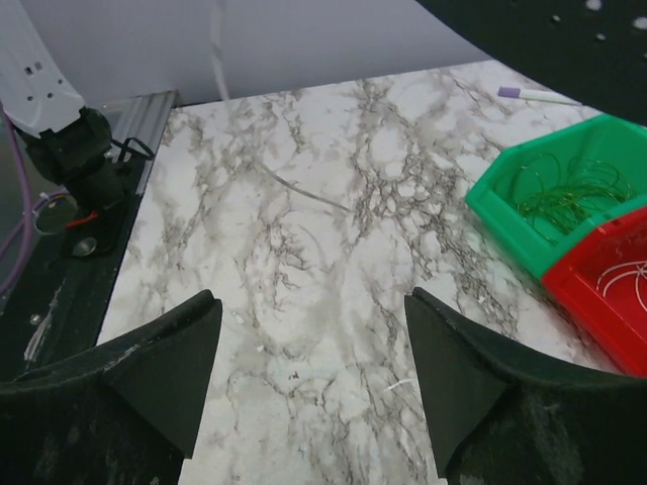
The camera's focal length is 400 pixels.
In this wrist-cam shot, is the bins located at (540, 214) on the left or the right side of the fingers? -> right
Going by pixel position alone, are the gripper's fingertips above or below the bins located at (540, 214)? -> below
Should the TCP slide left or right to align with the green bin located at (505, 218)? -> right
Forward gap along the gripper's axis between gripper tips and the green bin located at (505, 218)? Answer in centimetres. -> 19.7
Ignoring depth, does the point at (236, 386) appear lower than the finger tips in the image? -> yes
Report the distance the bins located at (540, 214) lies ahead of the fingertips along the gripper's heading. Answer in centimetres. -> 23.1
